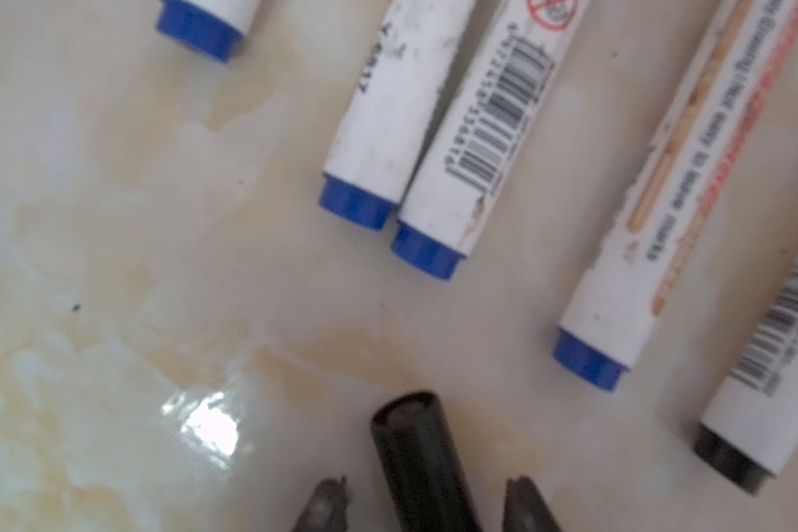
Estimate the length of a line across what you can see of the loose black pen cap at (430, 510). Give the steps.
Real size ≈ 1.3 cm
Edges: (399, 521), (471, 498)
Size in the image = √((471 − 399)² + (521 − 498)²) = 76 px
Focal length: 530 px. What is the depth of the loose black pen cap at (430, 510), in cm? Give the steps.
Distance from the camera = focal length × real size / size in the image = 530 × 1.3 / 76 = 9.1 cm
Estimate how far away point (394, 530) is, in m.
0.101
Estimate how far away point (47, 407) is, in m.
0.095
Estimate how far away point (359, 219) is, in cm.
8.8
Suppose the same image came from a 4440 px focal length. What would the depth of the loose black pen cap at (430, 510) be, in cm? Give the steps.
Distance from the camera = focal length × real size / size in the image = 4440 × 1.3 / 76 = 75.9 cm
